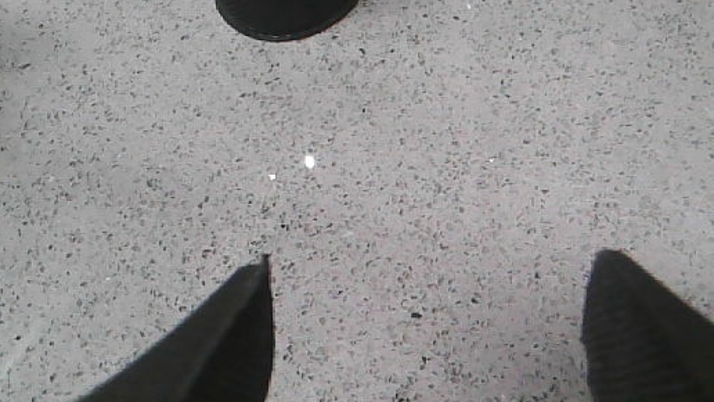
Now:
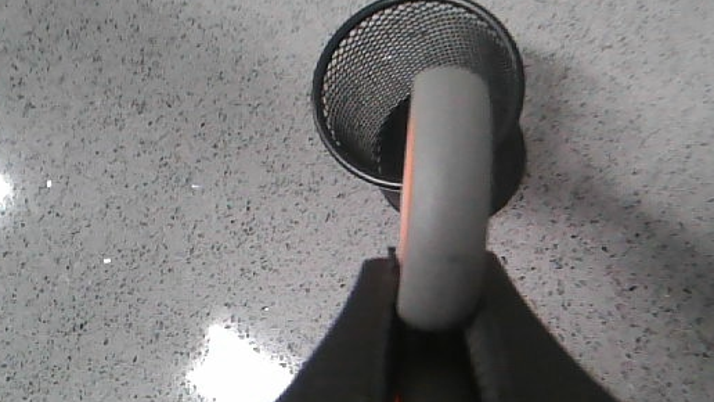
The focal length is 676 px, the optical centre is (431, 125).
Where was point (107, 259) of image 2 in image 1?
out of view
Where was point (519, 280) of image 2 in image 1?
[380, 63]
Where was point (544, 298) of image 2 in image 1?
[407, 72]
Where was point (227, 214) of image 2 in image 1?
[64, 80]
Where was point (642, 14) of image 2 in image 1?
out of view
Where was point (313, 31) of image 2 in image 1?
out of view
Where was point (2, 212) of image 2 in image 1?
out of view
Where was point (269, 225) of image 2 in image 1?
[112, 79]
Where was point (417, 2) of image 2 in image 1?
out of view
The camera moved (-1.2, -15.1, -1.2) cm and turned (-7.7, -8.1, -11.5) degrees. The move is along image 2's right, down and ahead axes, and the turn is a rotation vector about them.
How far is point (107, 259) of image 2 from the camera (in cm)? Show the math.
Match in image 1: out of view, so can't triangulate
Depth by eye ≈ 37.5 cm
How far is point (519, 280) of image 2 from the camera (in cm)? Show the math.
Match in image 1: (380, 63)
Lens distortion: small
With the camera's turn undone = (380, 63) rotated by (7.7, 8.1, 11.5) degrees = (498, -29)
Shift in y = -29 − 280 = -309 px
Pixels from centre = -29 − 125 = -154 px
Depth = (focal length × move down − pixels from centre × move ahead) / shift = (676 × (-15.1) − (-154) × (-1.2)) / (-309) = (-10207.6 − 184.8) / (-309) = -10392.4 / (-309) = 33.6 cm
